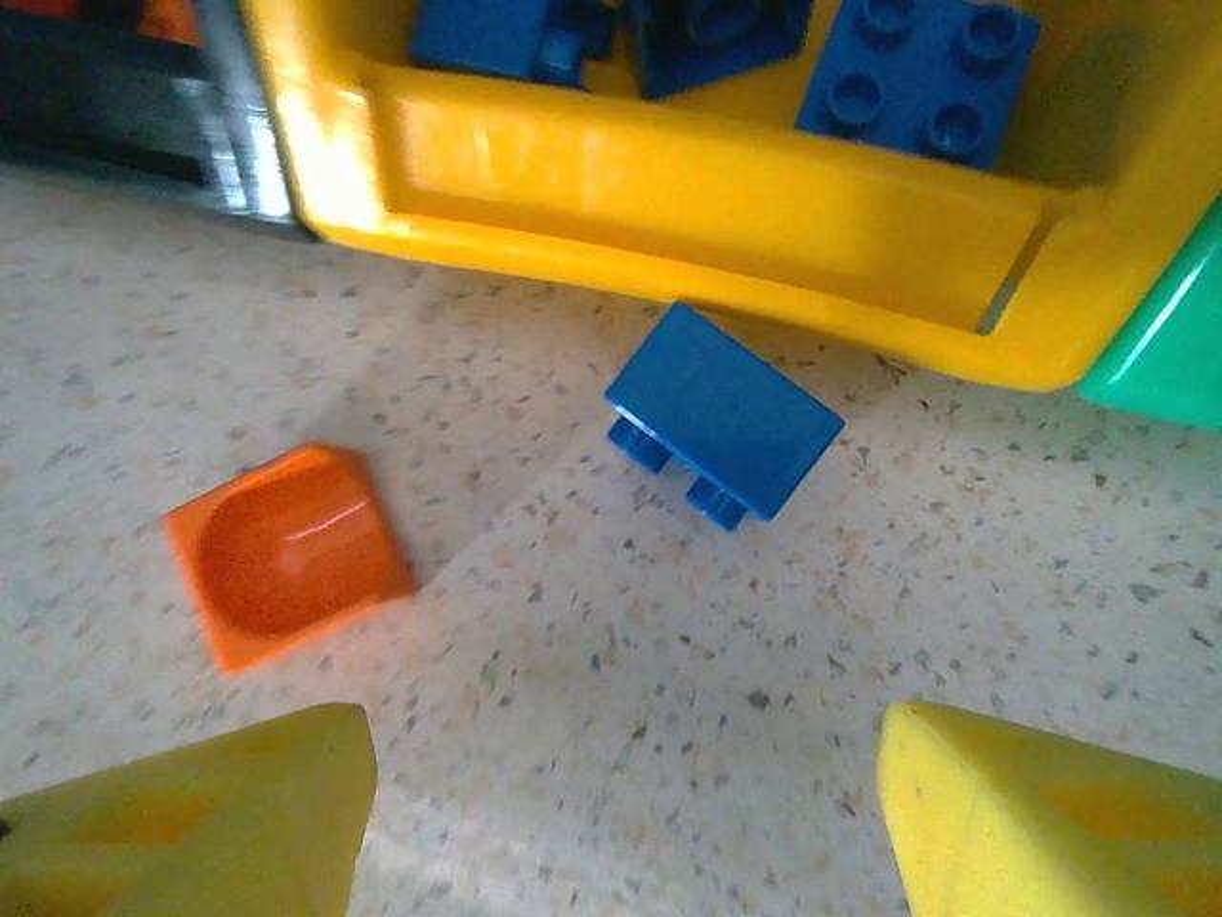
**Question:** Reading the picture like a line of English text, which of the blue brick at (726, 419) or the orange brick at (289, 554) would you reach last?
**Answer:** the blue brick

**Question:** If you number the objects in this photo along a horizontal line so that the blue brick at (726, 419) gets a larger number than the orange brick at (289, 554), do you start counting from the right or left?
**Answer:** left

